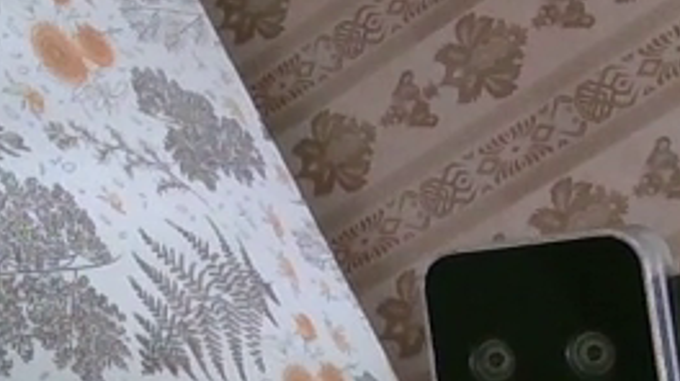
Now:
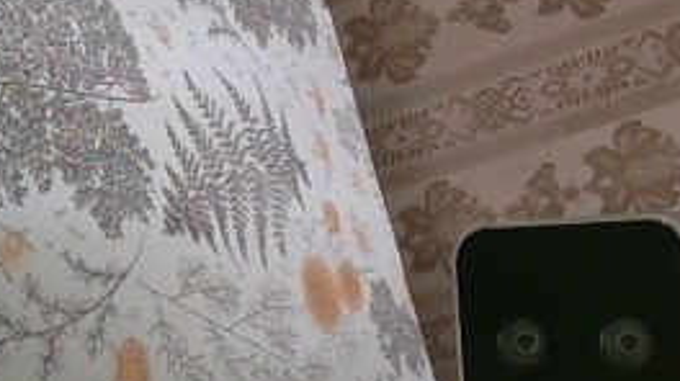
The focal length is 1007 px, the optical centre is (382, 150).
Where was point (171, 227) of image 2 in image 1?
[149, 367]
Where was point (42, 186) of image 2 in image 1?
[25, 356]
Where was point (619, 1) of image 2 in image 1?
[527, 75]
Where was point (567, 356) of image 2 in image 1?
moved
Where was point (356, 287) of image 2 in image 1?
out of view
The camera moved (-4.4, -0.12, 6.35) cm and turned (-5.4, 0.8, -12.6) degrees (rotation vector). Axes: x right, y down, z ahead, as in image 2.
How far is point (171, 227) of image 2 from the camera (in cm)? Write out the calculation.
Same point in image 1: (149, 367)
Lens distortion: small
Without the rotation = (149, 367) rotated by (5.4, -0.8, 12.6) degrees = (106, 214)
Shift in x = 106 − 171 = -65 px
Pixels from centre = 106 − 382 = -276 px
Depth = (focal length × move right − pixels from centre × move ahead) / shift = (1007 × (-4.4) − (-276) × 6.35) / (-65) = (-4430.8 − (-1752.6)) / (-65) = -2678.2 / (-65) = 41.2 cm
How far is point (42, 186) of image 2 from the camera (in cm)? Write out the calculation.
Same point in image 1: (25, 356)
Lens distortion: small
Without the rotation = (25, 356) rotated by (5.4, -0.8, 12.6) degrees = (-13, 177)
Shift in x = -13 − 42 = -55 px
Pixels from centre = -13 − 382 = -395 px
Depth = (focal length × move right − pixels from centre × move ahead) / shift = (1007 × (-4.4) − (-395) × 6.35) / (-55) = (-4430.8 − (-2508.25)) / (-55) = -1922.55 / (-55) = 35.0 cm
